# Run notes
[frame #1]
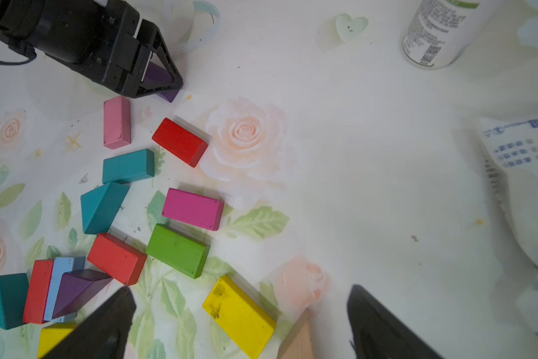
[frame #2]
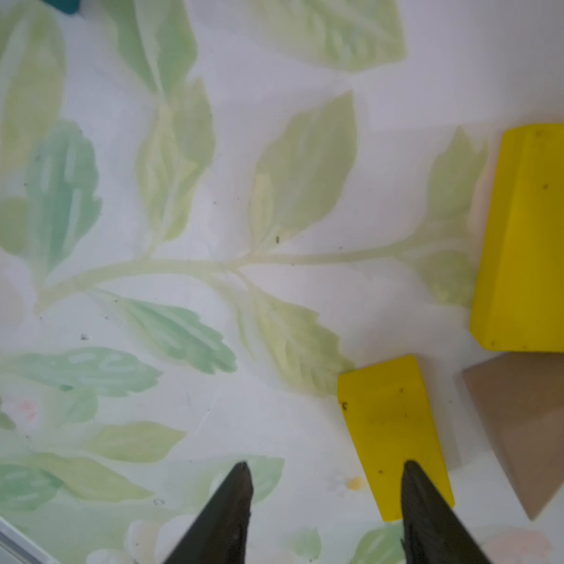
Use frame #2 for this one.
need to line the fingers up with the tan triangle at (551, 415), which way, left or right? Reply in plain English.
The answer is right.
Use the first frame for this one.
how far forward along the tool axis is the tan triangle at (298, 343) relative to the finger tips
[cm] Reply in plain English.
3.1 cm in the pointing direction.
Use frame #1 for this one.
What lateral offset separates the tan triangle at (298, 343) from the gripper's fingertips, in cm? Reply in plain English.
That's 4.2 cm right.
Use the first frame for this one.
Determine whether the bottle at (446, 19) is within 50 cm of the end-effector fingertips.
Yes
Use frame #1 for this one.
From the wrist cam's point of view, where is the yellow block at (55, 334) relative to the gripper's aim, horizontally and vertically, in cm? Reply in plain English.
Just 19.3 cm left and 16.2 cm down.
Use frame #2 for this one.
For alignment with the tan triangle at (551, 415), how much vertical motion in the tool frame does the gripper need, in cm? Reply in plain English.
I'd say 1.7 cm up.
